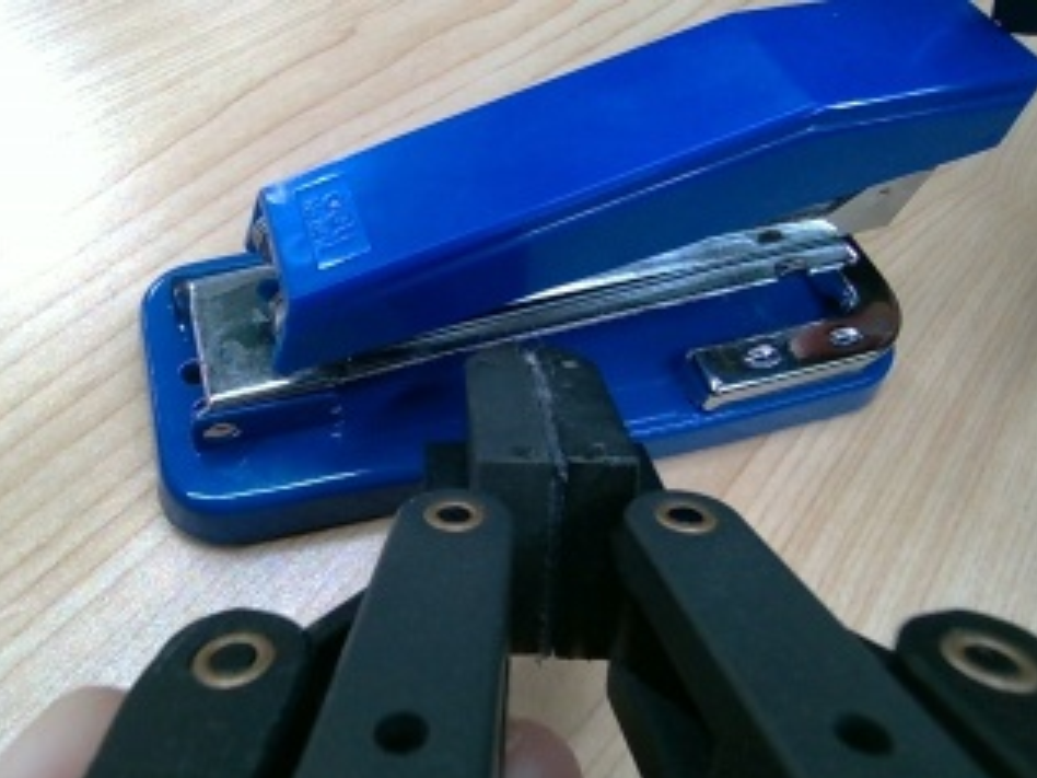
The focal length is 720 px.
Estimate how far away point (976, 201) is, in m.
0.174
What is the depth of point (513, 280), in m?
0.094
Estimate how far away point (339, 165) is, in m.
0.100
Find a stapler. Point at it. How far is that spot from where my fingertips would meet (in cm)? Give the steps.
Where the fingertips would meet: pixel (516, 407), depth: about 11.2 cm
Stapler: pixel (546, 247), depth: about 9.2 cm
Ahead = object depth - fingertip depth = 9.2 - 11.2 = -2.0 cm
Right of the fingertips: about 0.2 cm
Down from the fingertips: about -2.1 cm
Distance = sqrt(ahead^2 + right^2 + down^2) = sqrt((-2.0)^2 + 0.2^2 + (-2.1)^2) = 2.9 cm
